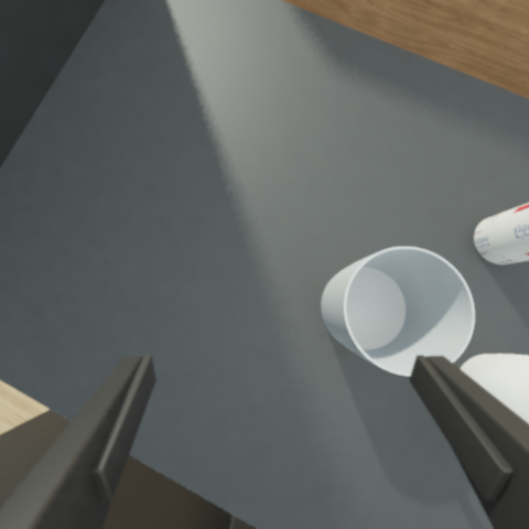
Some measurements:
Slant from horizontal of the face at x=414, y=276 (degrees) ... 88°
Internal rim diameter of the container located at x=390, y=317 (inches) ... 4 inches
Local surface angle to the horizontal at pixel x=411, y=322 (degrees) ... 86°
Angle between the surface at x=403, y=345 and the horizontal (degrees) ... 87°
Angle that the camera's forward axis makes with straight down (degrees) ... 8°
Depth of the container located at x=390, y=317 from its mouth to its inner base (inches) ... 4 inches
